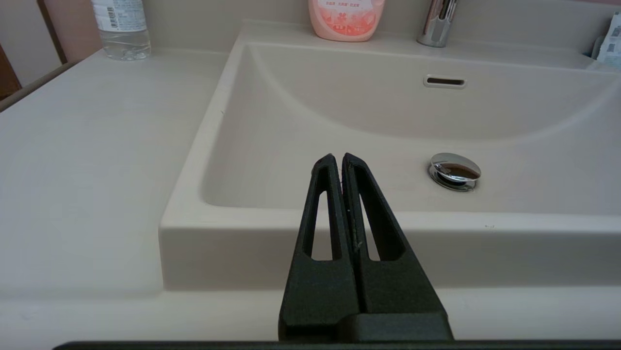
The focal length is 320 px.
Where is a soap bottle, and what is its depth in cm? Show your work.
Position in the image: (343, 18)
Edge pixels: (311, 20), (379, 20)
Span in pixels = 379 - 311 = 68 px
Real span ≈ 10.3 cm
Depth = focal length × real span / span in pixels = 320 × 10.3 / 68 = 48.5 cm
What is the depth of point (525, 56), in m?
0.521
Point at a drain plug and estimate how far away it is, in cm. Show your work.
Position in the image: (453, 170)
Edge pixels: (430, 164), (477, 179)
Span in pixels = √((477 - 430)² + (179 - 164)²) = 49 px
Real span ≈ 6.3 cm
Depth = focal length × real span / span in pixels = 320 × 6.3 / 49 = 41.1 cm
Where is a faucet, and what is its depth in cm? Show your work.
Position in the image: (434, 35)
Edge pixels: (426, 18), (450, 25)
Span in pixels = √((450 - 426)² + (25 - 18)²) = 25 px
Real span ≈ 3.9 cm
Depth = focal length × real span / span in pixels = 320 × 3.9 / 25 = 49.9 cm
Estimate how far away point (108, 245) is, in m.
0.221
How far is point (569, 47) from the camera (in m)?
0.573
